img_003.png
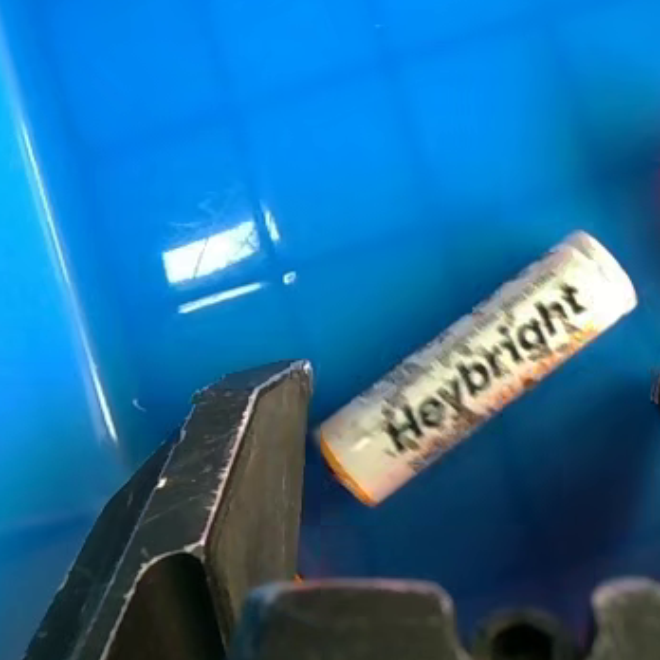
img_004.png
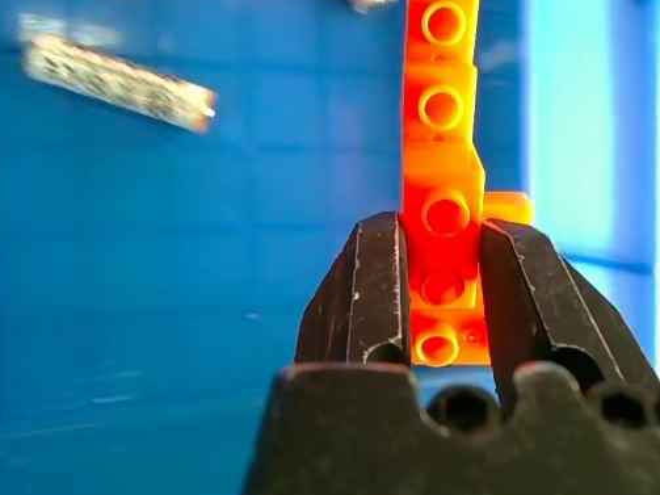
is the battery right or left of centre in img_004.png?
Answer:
left
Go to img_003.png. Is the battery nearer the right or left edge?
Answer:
right
